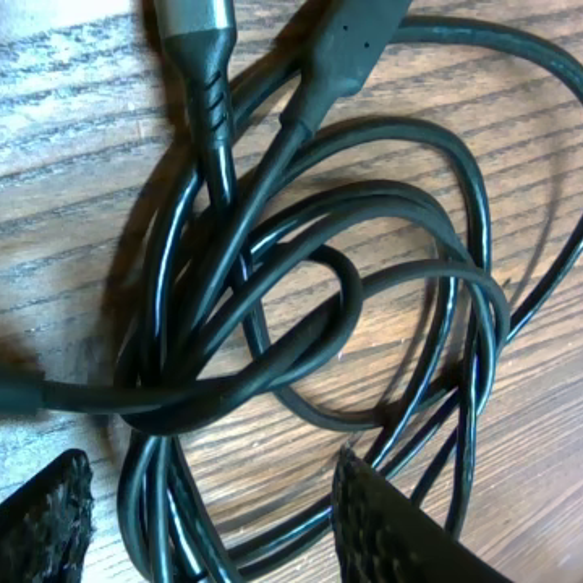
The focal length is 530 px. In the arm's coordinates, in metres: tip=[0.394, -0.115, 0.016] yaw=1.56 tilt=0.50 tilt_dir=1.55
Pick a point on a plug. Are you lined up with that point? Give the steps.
Plug: pixel (352, 34)
Spot straight below the gripper: (178, 429)
Gap right in the image ≈ 0.037 m
Gap up in the image ≈ 0.072 m
Image right, in the arm's axes = (cos(yaw), sin(yaw)) = (cos(1.56), sin(1.56)) = (0.011, 1.000)
Image up, in the arm's axes = (-sin(yaw), cos(yaw)) = (-1.000, 0.011)
Move = gap right × image right + gap up × image up = 0.037 × (0.011, 1.000) + 0.072 × (-1.000, 0.011) = (-0.072, 0.038) m
Target = tip + move = (0.394, -0.115) + (-0.072, 0.038) = (0.322, -0.077) m
Distance to move = √((-0.072)² + 0.038²) = 0.081 m
Lined up (within 0.02 m)? 0.081 ≥ 0.02, so no
